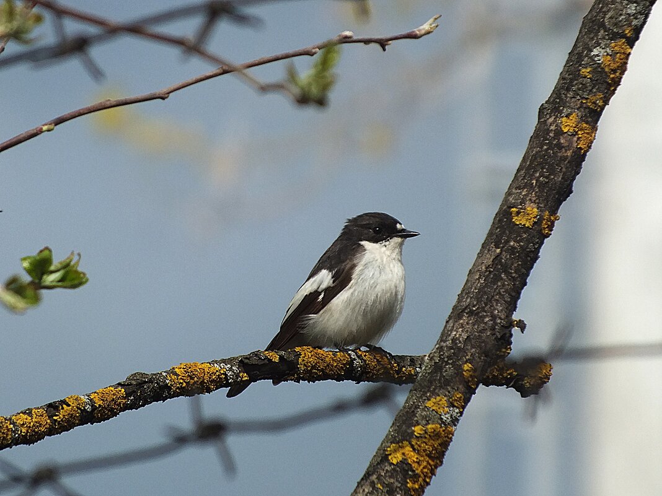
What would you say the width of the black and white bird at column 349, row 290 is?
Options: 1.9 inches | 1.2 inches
1.9 inches
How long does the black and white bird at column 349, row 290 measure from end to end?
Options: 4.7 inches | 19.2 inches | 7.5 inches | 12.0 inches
4.7 inches
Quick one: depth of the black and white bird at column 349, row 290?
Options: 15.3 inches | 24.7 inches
24.7 inches
